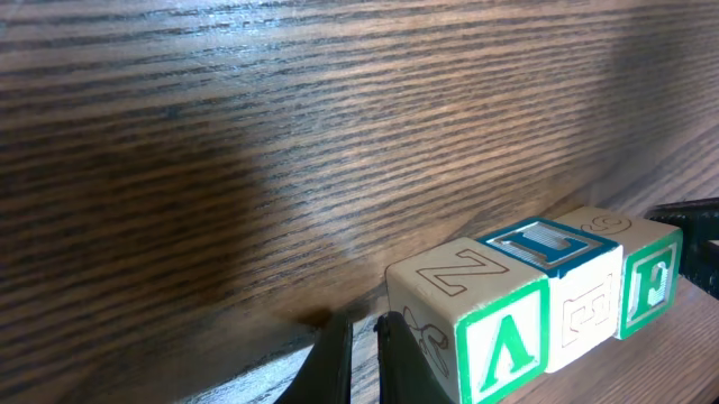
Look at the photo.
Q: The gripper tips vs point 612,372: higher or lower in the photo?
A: Higher.
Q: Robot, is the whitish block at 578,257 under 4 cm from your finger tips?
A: No.
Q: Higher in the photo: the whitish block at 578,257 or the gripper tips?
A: The whitish block at 578,257.
